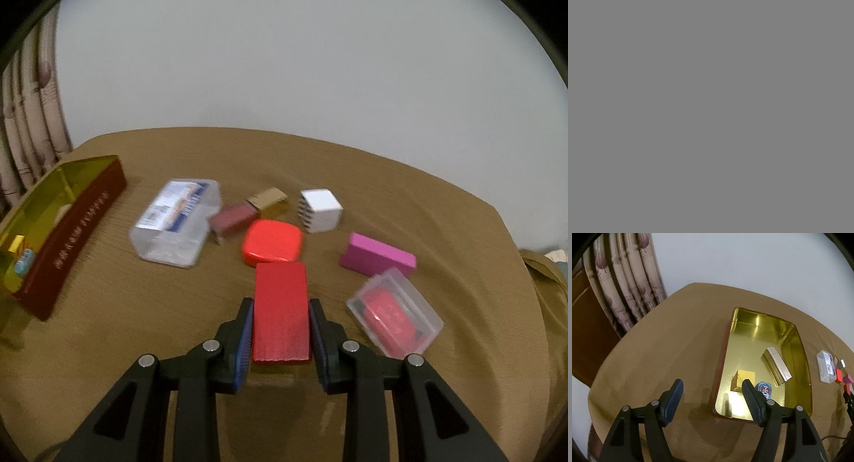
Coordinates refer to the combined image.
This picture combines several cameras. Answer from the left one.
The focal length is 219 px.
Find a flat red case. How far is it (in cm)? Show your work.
Position in the image: (272, 244)
Edge pixels: (243, 243), (301, 243)
Span in pixels = 301 - 243 = 58 px
Real span: about 5.0 cm
Distance from the camera = focal length * real span / span in pixels = 219 * 5.0 / 58 = 18.9 cm
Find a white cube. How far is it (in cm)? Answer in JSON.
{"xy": [321, 210], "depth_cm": 20.0}
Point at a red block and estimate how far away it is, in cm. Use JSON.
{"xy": [280, 313], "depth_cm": 11.2}
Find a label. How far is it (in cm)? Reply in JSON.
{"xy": [176, 222], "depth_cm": 16.8}
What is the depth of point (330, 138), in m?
0.37
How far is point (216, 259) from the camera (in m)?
0.19
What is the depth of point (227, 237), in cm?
20.1
